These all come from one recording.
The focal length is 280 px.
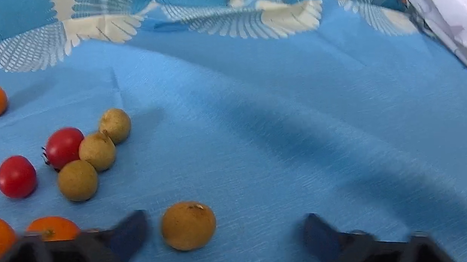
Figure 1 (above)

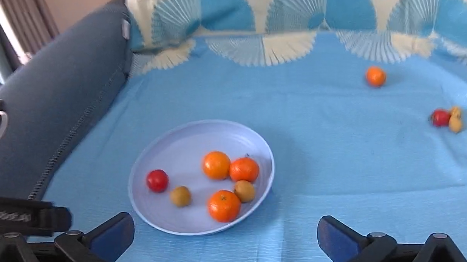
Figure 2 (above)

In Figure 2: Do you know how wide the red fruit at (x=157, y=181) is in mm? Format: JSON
{"result_mm": 32}
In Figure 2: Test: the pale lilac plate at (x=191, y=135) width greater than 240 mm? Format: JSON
{"result": false}
